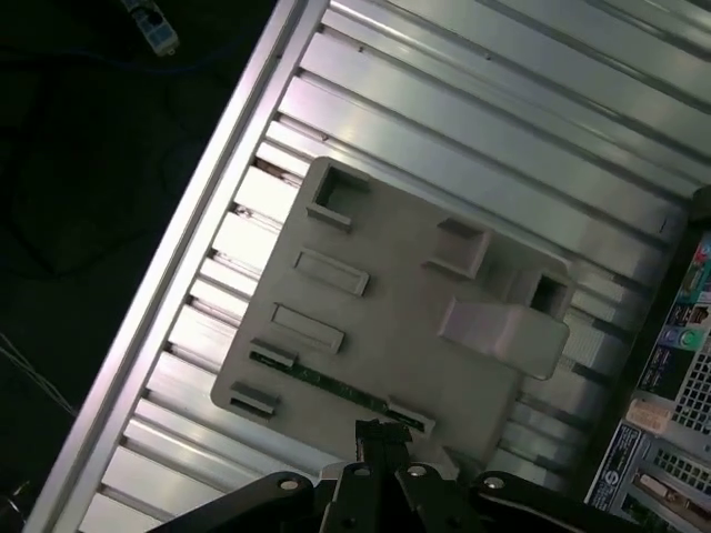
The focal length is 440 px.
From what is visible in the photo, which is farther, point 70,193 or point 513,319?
point 70,193

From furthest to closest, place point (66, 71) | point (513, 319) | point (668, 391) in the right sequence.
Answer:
point (66, 71), point (668, 391), point (513, 319)

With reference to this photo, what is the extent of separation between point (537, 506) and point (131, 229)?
1.233 meters

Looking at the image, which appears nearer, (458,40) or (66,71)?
(458,40)

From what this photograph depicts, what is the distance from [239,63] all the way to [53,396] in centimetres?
100.9

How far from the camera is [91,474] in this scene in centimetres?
33.3

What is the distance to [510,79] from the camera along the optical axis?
35.1cm

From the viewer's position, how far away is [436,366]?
337 millimetres

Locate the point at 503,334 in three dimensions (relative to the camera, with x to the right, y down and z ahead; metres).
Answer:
(0.069, 0.029, 0.203)

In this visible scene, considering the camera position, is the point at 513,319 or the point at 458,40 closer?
the point at 513,319

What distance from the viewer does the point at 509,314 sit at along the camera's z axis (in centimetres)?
20.5

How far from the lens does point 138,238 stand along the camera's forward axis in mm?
1148

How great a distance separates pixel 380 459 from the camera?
13.1 cm

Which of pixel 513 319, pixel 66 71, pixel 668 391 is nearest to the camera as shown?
pixel 513 319

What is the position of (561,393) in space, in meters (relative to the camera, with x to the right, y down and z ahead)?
(0.164, 0.097, 0.347)

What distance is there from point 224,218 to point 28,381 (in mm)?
1151

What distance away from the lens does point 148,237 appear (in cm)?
114.9

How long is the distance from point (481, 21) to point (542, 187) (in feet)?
0.467

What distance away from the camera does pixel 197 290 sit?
341 millimetres

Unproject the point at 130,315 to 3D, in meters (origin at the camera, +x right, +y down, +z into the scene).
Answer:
(-0.174, 0.034, 0.337)

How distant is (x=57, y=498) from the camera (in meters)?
0.330

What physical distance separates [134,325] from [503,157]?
0.318 metres

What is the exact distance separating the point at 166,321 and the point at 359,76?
0.245m
